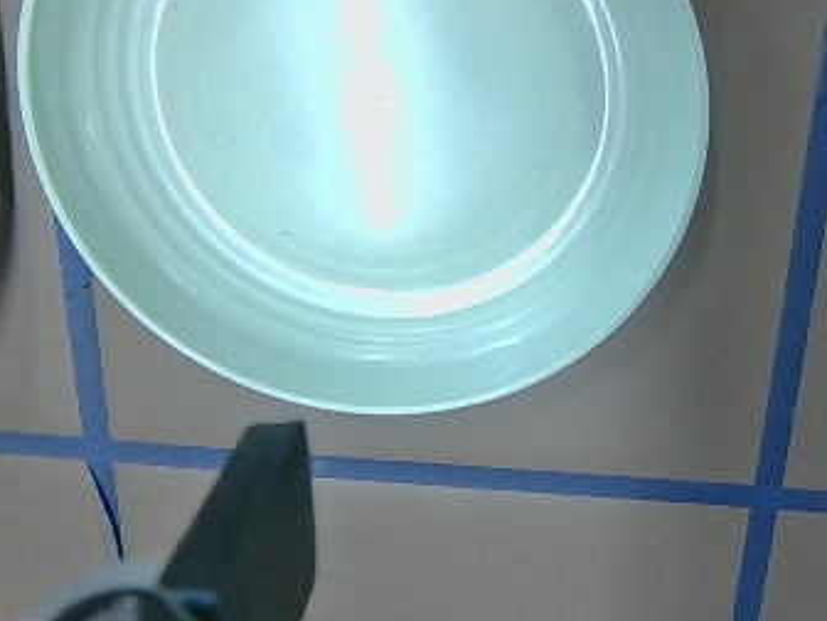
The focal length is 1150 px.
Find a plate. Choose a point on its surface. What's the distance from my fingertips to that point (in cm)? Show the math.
Where the fingertips would meet: pixel (653, 446), depth: about 15.9 cm
Plate: pixel (367, 102), depth: about 34.7 cm
Forward = object depth - fingertip depth = 34.7 - 15.9 = 18.8 cm
Right of the fingertips: about -7.3 cm
Down from the fingertips: about -5.8 cm
Distance = sqrt(forward^2 + right^2 + down^2) = sqrt(18.8^2 + (-7.3)^2 + (-5.8)^2) = 21.0 cm
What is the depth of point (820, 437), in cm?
39.6
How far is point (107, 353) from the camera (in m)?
0.393
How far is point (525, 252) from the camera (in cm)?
36.1
